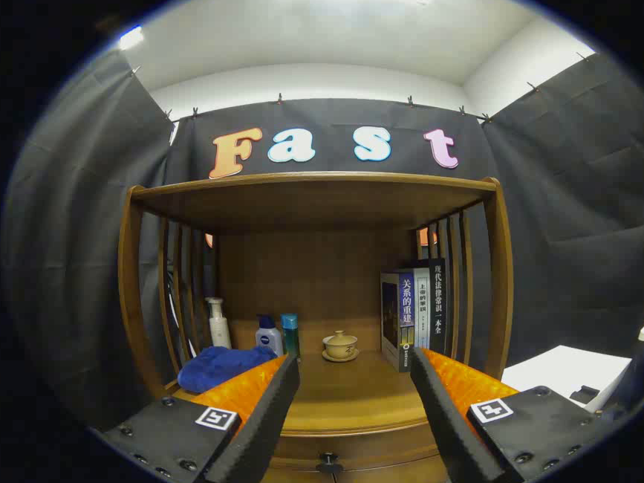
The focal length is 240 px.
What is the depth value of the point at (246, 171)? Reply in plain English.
113.9 centimetres.
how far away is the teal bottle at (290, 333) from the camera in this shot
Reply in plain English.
The teal bottle at (290, 333) sits about 51.2 centimetres away.
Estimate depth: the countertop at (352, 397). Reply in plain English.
The camera is 33.5 centimetres from the countertop at (352, 397).
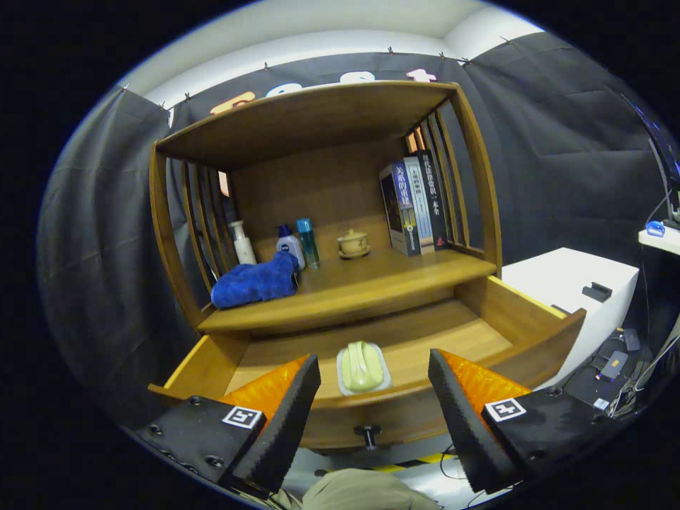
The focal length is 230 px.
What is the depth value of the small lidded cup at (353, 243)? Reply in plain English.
58.3 centimetres.
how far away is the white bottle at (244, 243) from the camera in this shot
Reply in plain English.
The white bottle at (244, 243) sits about 57.7 centimetres away.
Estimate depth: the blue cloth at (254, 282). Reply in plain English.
The camera is 39.6 centimetres from the blue cloth at (254, 282).
